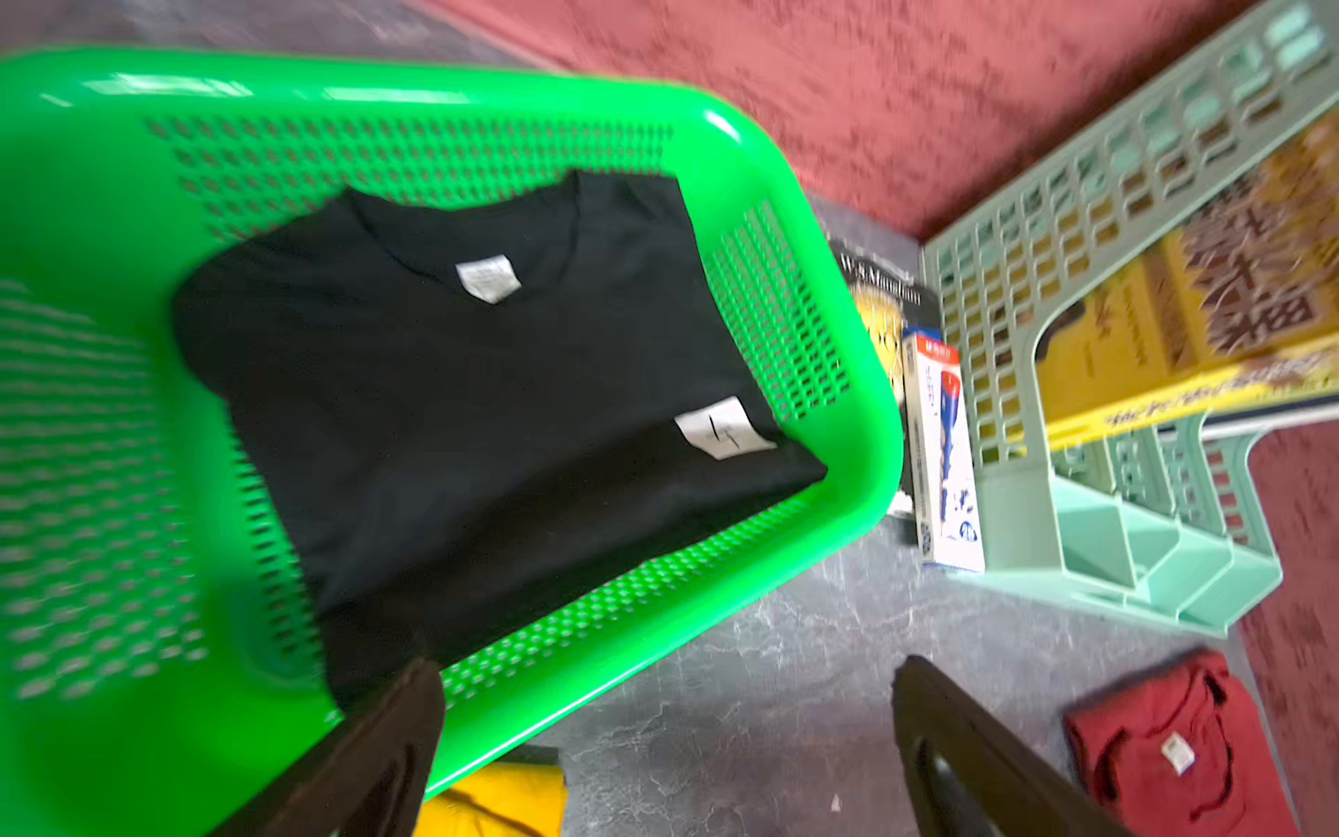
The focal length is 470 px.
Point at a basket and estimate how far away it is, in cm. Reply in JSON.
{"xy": [164, 152], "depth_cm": 18.8}
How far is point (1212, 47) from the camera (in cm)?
31.8
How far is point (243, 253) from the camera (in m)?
0.231
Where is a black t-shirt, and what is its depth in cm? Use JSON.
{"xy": [481, 466], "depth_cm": 24.6}
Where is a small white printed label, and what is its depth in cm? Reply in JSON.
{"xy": [490, 280], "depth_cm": 28.6}
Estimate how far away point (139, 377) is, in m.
0.204
